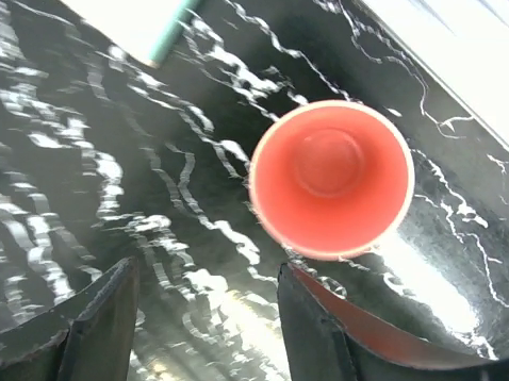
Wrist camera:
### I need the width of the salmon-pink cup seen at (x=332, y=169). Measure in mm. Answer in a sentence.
In reality, the salmon-pink cup seen at (x=332, y=169) is 86 mm wide.

